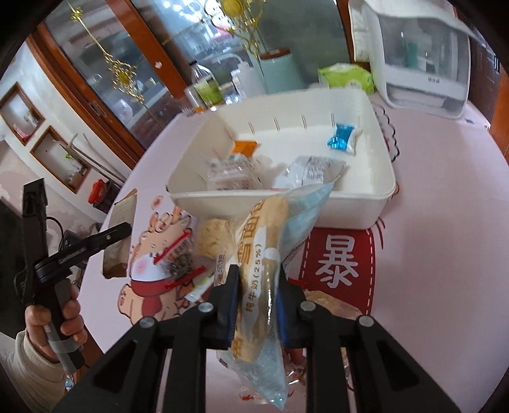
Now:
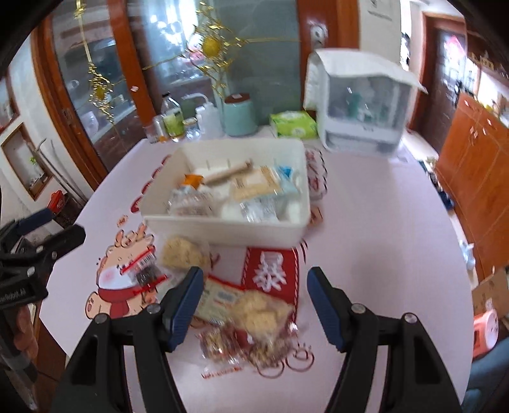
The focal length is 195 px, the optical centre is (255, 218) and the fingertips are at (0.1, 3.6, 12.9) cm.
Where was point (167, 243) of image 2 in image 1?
[204, 226]
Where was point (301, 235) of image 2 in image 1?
[378, 210]
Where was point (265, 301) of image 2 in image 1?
[332, 300]
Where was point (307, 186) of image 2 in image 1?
[383, 141]
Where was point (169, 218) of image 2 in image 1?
[207, 194]
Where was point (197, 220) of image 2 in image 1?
[242, 196]
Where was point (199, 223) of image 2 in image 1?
[245, 198]
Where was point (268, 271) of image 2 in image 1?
[335, 260]
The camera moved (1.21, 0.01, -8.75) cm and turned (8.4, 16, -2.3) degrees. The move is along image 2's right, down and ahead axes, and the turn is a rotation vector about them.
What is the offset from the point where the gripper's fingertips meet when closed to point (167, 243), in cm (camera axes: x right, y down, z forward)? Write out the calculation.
Same point in image 1: (204, 226)
Lens distortion: too large to triangulate
Estimated depth ≈ 33.9 cm
Right of the camera ≈ -16.5 cm
Down from the camera ≈ 4.8 cm
Offset = (right, down, depth) − fingertips = (-16.5, 4.8, 33.9) − (0.1, 3.6, 12.9) = (-16.6, 1.2, 21.0) cm
Between the fingers? no
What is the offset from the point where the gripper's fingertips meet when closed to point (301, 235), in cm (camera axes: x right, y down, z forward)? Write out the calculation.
Same point in image 1: (378, 210)
Lens distortion: too large to triangulate
Estimated depth ≈ 30.5 cm
Right of the camera ≈ 7.4 cm
Down from the camera ≈ 2.7 cm
Offset = (right, down, depth) − fingertips = (7.4, 2.7, 30.5) − (0.1, 3.6, 12.9) = (7.3, -0.9, 17.6) cm
Between the fingers? no
